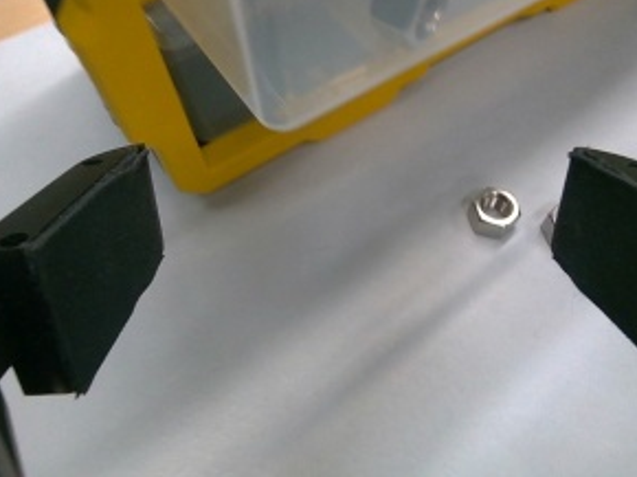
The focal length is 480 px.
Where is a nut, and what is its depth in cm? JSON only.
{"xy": [493, 207], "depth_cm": 23.2}
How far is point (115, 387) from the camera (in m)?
0.197
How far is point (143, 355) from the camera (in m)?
0.204
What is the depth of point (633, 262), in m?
0.080
